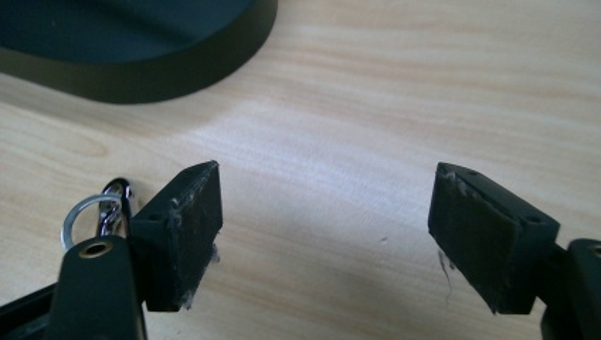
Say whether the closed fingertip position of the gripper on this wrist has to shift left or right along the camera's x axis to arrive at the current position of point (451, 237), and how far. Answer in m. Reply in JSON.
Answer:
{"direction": "right", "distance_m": 0.034}

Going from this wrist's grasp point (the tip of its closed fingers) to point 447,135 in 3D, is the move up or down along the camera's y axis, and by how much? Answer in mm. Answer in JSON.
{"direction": "up", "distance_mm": 24}

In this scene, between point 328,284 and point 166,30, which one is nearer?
point 328,284

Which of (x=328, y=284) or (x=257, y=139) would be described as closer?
(x=328, y=284)

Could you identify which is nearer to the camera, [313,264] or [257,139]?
[313,264]

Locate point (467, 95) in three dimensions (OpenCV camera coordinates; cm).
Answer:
(8.9, -4.0, 16.4)

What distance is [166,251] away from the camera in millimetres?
67

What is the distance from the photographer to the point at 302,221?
133 millimetres

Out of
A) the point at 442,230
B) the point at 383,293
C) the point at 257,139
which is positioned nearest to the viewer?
the point at 442,230

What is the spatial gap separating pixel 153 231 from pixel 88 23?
17.6 cm

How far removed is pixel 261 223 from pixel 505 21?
0.19m

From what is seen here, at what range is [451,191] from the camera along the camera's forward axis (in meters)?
0.09

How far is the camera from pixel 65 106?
155 millimetres

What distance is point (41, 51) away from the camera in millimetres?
169

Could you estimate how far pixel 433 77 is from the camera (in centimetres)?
16.9

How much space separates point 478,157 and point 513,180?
0.72 inches

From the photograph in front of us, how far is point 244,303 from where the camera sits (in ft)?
0.39

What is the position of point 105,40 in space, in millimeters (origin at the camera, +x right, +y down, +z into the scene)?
(-110, -73, 173)

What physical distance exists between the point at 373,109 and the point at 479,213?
9.3cm

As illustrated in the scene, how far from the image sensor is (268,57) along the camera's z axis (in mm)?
172

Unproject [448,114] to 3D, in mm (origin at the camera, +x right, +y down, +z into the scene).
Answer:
(77, -29, 159)

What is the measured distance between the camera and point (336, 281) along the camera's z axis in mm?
123

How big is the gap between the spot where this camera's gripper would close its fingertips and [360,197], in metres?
0.03

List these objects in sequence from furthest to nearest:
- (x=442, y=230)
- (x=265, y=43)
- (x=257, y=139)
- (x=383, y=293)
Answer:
(x=265, y=43)
(x=257, y=139)
(x=383, y=293)
(x=442, y=230)

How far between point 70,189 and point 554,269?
0.566 feet

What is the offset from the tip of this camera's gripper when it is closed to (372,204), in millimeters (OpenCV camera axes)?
(23, 9, 25)

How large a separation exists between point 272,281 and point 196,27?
0.482 feet
